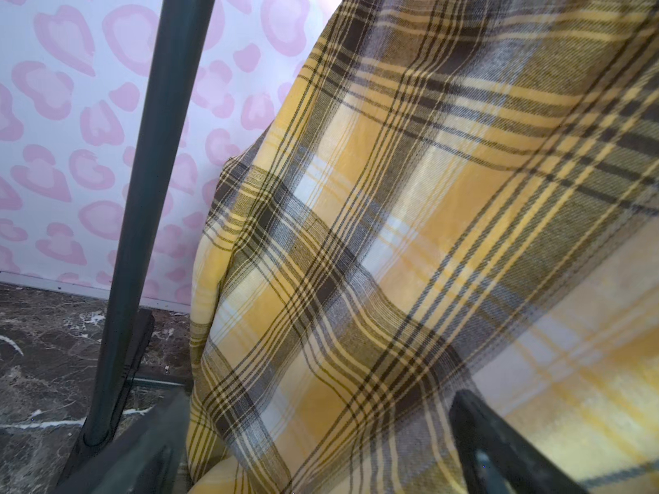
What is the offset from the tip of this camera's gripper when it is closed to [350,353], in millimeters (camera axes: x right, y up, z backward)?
(19, -27, -121)

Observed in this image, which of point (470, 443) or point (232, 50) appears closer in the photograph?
point (470, 443)

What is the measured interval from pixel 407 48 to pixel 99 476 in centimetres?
25.2

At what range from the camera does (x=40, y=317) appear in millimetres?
410

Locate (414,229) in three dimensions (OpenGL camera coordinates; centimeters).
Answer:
(5.8, 1.1, -19.0)

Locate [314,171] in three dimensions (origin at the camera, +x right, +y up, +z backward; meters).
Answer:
(-0.015, 0.065, -0.252)

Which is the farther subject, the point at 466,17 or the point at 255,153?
the point at 255,153

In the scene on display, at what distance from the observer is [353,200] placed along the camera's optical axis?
0.757ft

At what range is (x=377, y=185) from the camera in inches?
8.50

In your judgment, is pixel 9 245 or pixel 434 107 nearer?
pixel 434 107

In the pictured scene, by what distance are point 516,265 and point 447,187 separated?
0.058 m

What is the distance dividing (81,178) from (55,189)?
43 mm

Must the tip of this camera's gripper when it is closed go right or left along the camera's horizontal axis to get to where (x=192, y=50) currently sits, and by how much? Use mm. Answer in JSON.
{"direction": "left", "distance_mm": 69}

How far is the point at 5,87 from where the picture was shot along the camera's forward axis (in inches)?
12.93

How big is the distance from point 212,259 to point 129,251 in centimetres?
8.9

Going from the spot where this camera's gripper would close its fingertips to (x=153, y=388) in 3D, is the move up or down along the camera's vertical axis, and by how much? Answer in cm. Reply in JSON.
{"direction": "down", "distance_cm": 15.4}

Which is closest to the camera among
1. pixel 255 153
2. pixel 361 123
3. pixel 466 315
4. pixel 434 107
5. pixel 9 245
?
pixel 466 315

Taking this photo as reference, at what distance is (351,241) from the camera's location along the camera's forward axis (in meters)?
0.228

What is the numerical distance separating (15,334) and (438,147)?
0.585 metres

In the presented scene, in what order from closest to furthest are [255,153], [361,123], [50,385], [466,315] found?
[466,315] < [361,123] < [255,153] < [50,385]

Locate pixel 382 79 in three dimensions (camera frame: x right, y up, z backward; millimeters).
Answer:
(40, 121, -214)

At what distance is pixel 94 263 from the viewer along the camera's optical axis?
0.483 m

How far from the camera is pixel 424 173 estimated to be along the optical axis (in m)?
0.188

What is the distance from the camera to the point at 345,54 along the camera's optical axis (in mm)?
230

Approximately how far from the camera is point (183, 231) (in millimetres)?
501

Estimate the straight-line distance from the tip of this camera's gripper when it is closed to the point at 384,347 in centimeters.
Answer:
11.2

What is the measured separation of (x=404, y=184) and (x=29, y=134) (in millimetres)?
500
